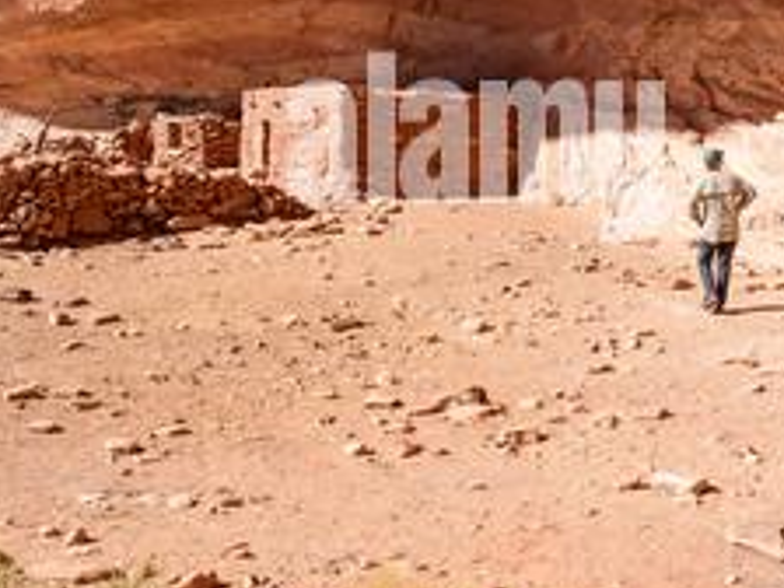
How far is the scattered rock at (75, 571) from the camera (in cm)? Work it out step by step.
Endpoints: (28, 571), (123, 570)
True size ≈ 28.5 cm
Size in the image = sqrt((123 - 28)^2 + (571 - 570)^2) = 95 px
Focal length ≈ 1290 px
Depth = focal length * true size / size in the image = 1290 * 28.5 / 95 = 387.0 cm
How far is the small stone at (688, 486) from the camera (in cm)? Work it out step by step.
Endpoints: (647, 477), (719, 493)
True size ≈ 25.2 cm
Size in the image = sqrt((719 - 647)^2 + (493 - 477)^2) = 74 px
Depth = focal length * true size / size in the image = 1290 * 25.2 / 74 = 439.3 cm
